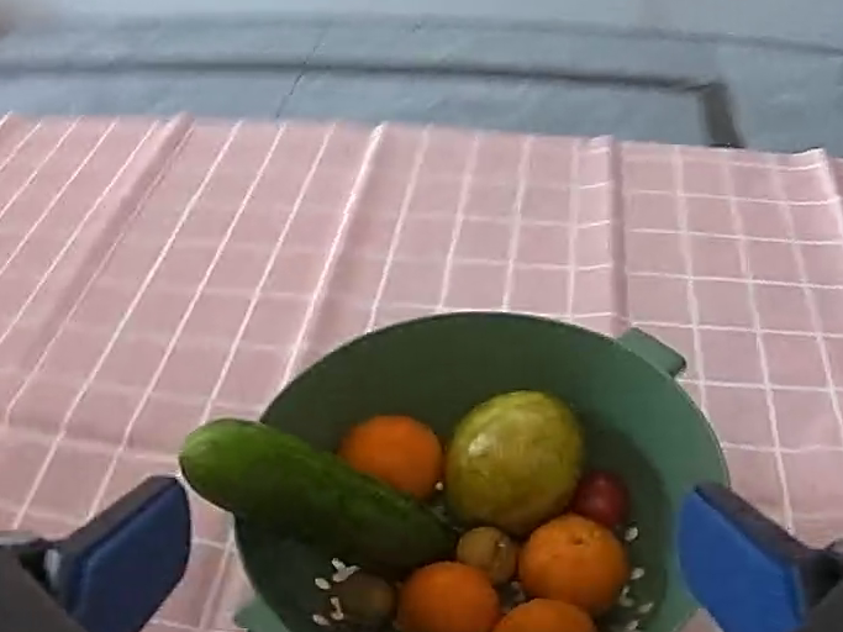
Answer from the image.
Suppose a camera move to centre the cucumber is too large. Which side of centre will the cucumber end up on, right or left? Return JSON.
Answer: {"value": "right"}
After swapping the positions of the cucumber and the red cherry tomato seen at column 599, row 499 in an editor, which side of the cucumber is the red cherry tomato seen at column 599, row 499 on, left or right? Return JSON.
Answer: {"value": "left"}
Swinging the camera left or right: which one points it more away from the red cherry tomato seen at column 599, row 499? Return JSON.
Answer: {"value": "left"}
